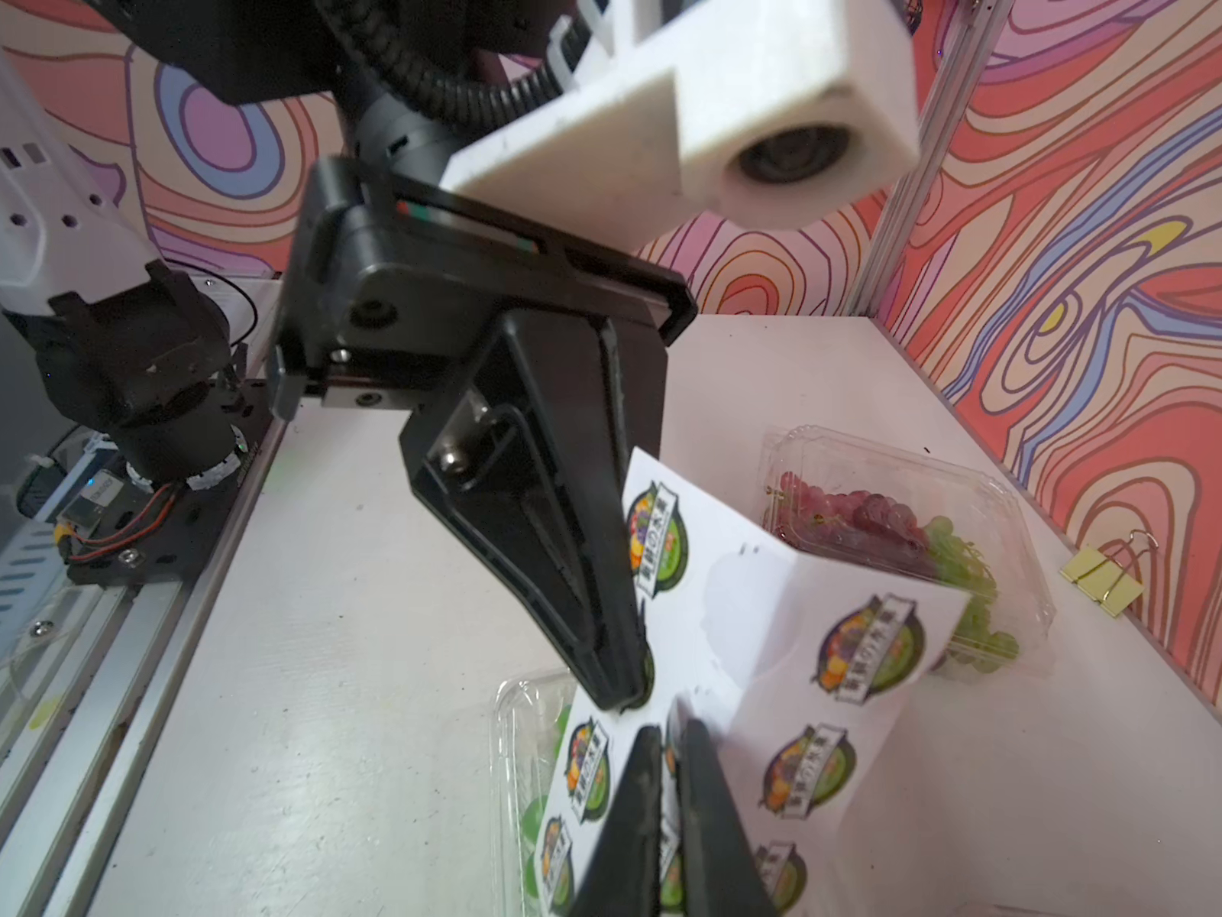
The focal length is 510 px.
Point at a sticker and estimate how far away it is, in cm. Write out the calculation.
Position in the image: (871, 651)
Opposite edges: (822, 688), (917, 618)
Size in the image = sqrt((917 - 822)^2 + (688 - 618)^2) = 118 px
Real size ≈ 2.0 cm
Depth = focal length * real size / size in the image = 510 * 2.0 / 118 = 8.6 cm
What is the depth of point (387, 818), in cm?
27.5
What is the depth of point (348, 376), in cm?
13.2
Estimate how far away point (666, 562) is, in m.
0.107
